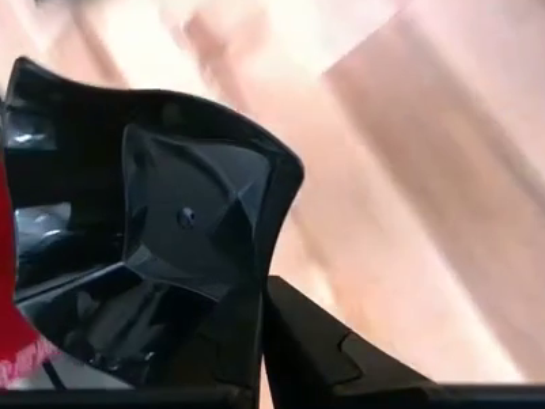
Which is nearer in depth, the spot at (25, 288) or the spot at (226, 41)?
spot at (25, 288)

please estimate depth for the spot at (69, 305)
[centimeters] Roughly is fine. Digits only.
13

What's the depth to the spot at (292, 82) in centimeters? Roughly is fine. Digits only.
20

Depth-wise, the spot at (162, 196) or the spot at (455, 267): which comes first?
spot at (162, 196)

Depth estimate for the spot at (428, 214), please. [centimeters] Roughly is fine. Digits only.
19

Kindly provide the distance between the spot at (455, 267) and the spot at (162, 196). [centimeters] Roughly is fine. Digits only.
13

I want to know how far the spot at (292, 82) is from the spot at (69, 305). [centimeters] Roughly is fine. Digits only.
13

